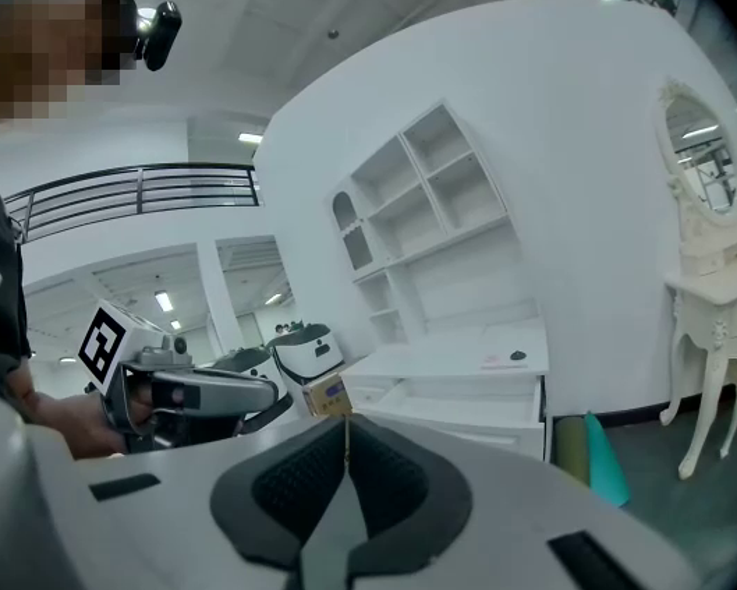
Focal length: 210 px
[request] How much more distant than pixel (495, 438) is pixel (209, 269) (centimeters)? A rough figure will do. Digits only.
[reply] 151
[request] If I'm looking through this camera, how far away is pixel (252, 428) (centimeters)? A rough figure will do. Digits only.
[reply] 103
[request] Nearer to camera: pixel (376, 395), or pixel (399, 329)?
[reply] pixel (376, 395)
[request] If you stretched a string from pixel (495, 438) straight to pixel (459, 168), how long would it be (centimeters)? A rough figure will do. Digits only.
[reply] 112
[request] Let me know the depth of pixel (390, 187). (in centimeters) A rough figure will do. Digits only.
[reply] 137
